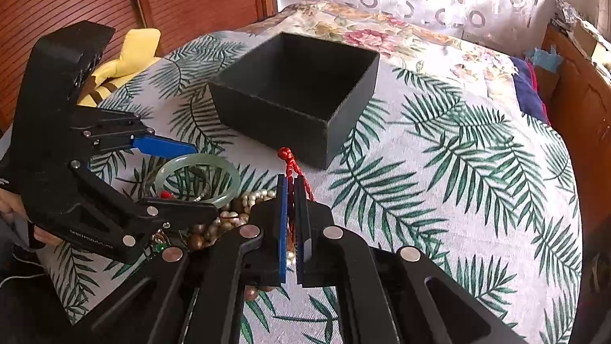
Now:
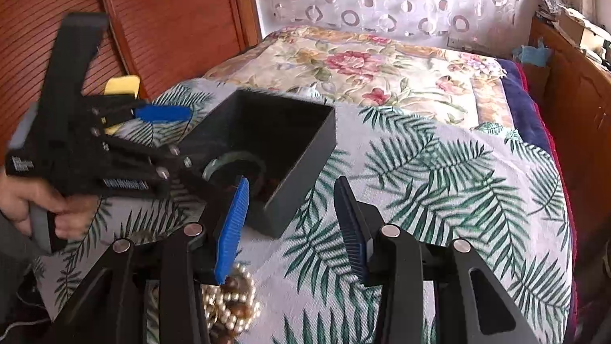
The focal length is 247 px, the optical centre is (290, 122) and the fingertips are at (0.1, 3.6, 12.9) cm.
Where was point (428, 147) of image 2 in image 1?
[456, 107]
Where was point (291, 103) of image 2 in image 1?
[338, 48]
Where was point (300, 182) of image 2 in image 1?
[349, 116]
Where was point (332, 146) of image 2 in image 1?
[371, 93]
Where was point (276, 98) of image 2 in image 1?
[322, 41]
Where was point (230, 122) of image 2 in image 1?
[272, 62]
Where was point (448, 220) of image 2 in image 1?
[478, 170]
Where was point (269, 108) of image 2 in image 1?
[314, 52]
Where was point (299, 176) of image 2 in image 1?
[349, 109]
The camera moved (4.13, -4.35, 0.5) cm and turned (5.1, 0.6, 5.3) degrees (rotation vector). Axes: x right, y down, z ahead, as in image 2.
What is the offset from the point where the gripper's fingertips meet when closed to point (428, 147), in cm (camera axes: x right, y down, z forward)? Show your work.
Same point in image 1: (456, 107)
Lens distortion: too large to triangulate
Depth ≈ 25.4 cm
Right of the camera ≈ 16.0 cm
Down from the camera ≈ 2.9 cm
Offset = (right, down, depth) − fingertips = (16.0, 2.9, 25.4) − (0.1, 3.6, 12.9) = (15.9, -0.7, 12.5) cm
Is that point where the fingertips would close? no
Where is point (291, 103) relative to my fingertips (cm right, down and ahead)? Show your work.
Same point in image 1: (338, 48)
Lens distortion: small
With the camera's turn undone = (338, 48) rotated by (-5.1, -0.6, -5.3) degrees = (328, 68)
Parallax in x = 328 − 291 = 37 px
Pixels from centre = 328 − 290 = 38 px
Depth = (focal length × move right − pixels from centre × move ahead) ÷ parallax = (247 × 4.13 − 38 × 0.5) ÷ 37 = (1020.11 − 19) ÷ 37 = 1001.11 ÷ 37 = 27.1 cm
Right of the camera = (x − centre x) × depth ÷ focal length = (291 − 290) × 27.1 ÷ 247 = 0.1 cm
Down from the camera = (y − centre y) × depth ÷ focal length = (103 − 122) × 27.1 ÷ 247 = -2.1 cm
Offset = (right, down, depth) − fingertips = (0.1, -2.1, 27.1) − (0.1, 3.6, 12.9) = (0.0, -5.7, 14.2) cm
Is that point where the fingertips would close? no
